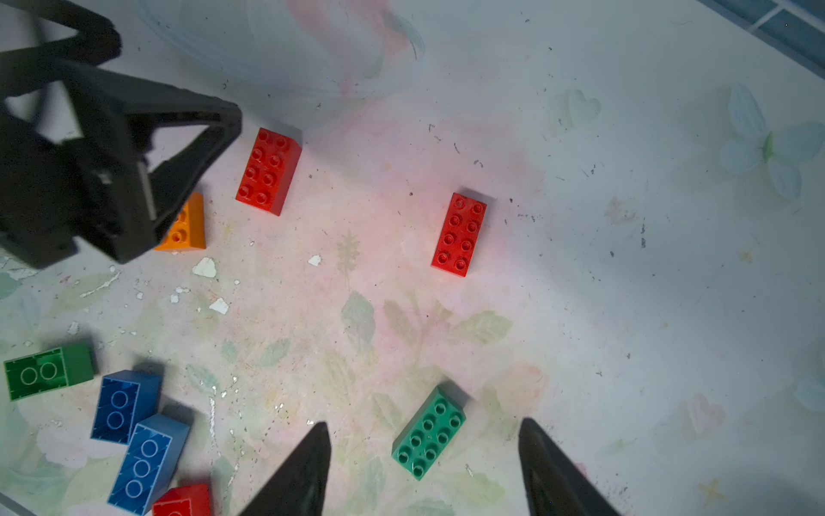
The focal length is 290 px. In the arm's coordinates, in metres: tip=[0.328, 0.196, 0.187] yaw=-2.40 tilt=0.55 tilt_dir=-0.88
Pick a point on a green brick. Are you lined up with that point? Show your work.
Green brick: pixel (436, 422)
Going straight down, the gripper lands at: (413, 342)
Gap right in the image ≈ 0.020 m
Gap up in the image ≈ -0.060 m
Image right, in the arm's axes = (cos(yaw), sin(yaw)) = (cos(-2.40), sin(-2.40)) = (-0.737, -0.675)
Image up, in the arm's axes = (-sin(yaw), cos(yaw)) = (0.675, -0.737)
Move = gap right × image right + gap up × image up = 0.020 × (-0.737, -0.675) + (-0.060) × (0.675, -0.737) = (-0.055, 0.031) m
Goal = tip + move = (0.328, 0.196) + (-0.055, 0.031) = (0.273, 0.227) m
Length of the move = √((-0.055)² + 0.031²) = 0.063 m
Lined up (within 0.02 m)? 0.063 ≥ 0.02, so no
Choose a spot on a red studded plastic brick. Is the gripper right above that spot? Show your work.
Red studded plastic brick: pixel (465, 213)
Going straight down, the gripper lands at: (413, 342)
Gap right in the image ≈ 0.046 m
Gap up in the image ≈ 0.107 m
Image right, in the arm's axes = (cos(yaw), sin(yaw)) = (cos(-2.40), sin(-2.40)) = (-0.737, -0.675)
Image up, in the arm's axes = (-sin(yaw), cos(yaw)) = (0.675, -0.737)
Move = gap right × image right + gap up × image up = 0.046 × (-0.737, -0.675) + 0.107 × (0.675, -0.737) = (0.038, -0.110) m
Goal = tip + move = (0.328, 0.196) + (0.038, -0.110) = (0.366, 0.086) m
Length of the move = √(0.038² + (-0.110)²) = 0.116 m
Lined up (within 0.02 m)? 0.116 ≥ 0.02, so no
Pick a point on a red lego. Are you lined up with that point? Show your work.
Red lego: pixel (184, 500)
Going straight down, the gripper lands at: (413, 342)
Gap right in the image ≈ -0.188 m
Gap up in the image ≈ -0.117 m
Image right, in the arm's axes = (cos(yaw), sin(yaw)) = (cos(-2.40), sin(-2.40)) = (-0.737, -0.675)
Image up, in the arm's axes = (-sin(yaw), cos(yaw)) = (0.675, -0.737)
Move = gap right × image right + gap up × image up = -0.188 × (-0.737, -0.675) + (-0.117) × (0.675, -0.737) = (0.060, 0.213) m
Goal = tip + move = (0.328, 0.196) + (0.060, 0.213) = (0.388, 0.409) m
Length of the move = √(0.060² + 0.213²) = 0.221 m
Lined up (within 0.02 m)? 0.221 ≥ 0.02, so no
